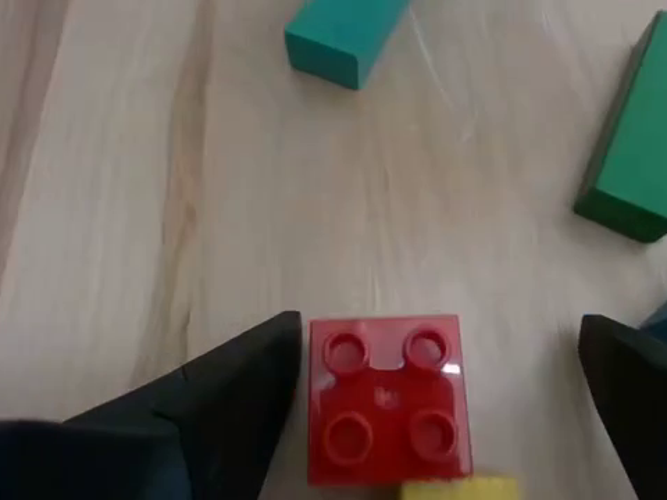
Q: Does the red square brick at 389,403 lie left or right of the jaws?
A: left
